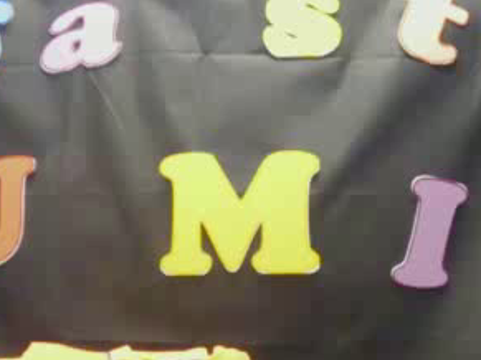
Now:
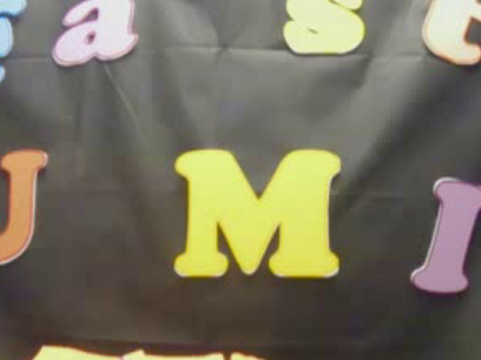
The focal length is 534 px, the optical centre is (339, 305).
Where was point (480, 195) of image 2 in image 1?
[457, 192]
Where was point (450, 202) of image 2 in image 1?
[428, 199]
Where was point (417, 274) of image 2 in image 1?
[397, 270]
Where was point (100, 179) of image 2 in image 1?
[86, 182]
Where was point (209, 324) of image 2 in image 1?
[194, 323]
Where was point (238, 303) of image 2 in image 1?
[223, 301]
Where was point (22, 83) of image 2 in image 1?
[10, 90]
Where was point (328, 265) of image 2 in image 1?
[309, 262]
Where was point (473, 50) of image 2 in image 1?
[448, 50]
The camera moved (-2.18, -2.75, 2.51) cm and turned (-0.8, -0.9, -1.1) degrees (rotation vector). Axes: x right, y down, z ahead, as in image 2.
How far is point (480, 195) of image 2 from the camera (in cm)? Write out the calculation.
Match in image 1: (457, 192)
Lens distortion: too large to triangulate
Depth by eye ≈ 118.3 cm
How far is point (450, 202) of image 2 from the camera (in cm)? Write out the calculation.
Match in image 1: (428, 199)
Lens distortion: too large to triangulate
Depth by eye ≈ 117.9 cm
